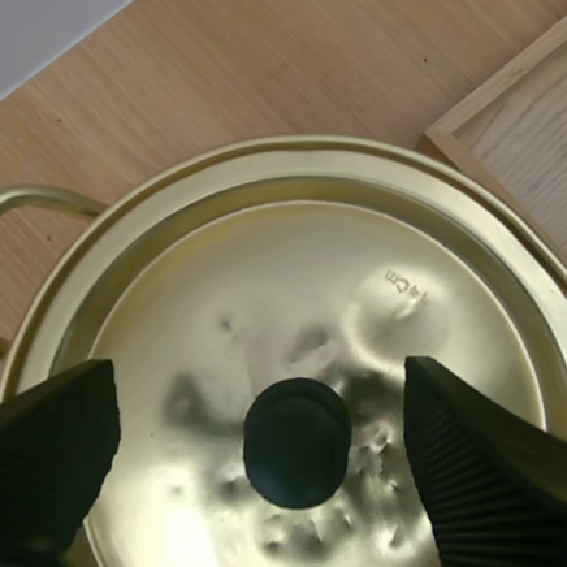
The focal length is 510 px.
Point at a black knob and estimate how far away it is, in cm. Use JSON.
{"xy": [298, 442], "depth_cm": 10.9}
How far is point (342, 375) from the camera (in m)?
0.137
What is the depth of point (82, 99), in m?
0.234
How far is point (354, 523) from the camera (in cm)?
13.0
